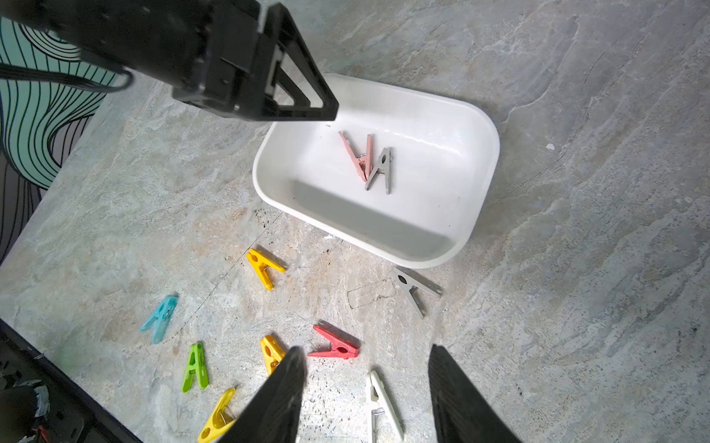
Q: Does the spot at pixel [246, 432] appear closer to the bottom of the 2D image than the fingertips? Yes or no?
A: yes
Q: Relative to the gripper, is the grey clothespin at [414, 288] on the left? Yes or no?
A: no
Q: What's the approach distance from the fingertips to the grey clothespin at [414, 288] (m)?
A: 0.145 m
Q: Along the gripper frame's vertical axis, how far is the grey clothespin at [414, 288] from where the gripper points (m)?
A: down: 0.093 m
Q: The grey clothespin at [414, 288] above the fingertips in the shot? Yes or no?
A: yes
